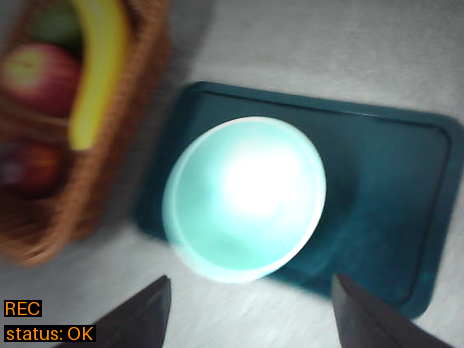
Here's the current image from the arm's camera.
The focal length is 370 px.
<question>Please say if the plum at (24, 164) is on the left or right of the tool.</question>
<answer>left</answer>
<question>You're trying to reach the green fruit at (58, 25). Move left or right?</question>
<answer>left</answer>
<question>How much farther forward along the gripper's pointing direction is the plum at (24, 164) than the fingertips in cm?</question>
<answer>23.0 centimetres</answer>
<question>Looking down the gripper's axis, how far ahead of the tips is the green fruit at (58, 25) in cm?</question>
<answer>31.5 centimetres</answer>
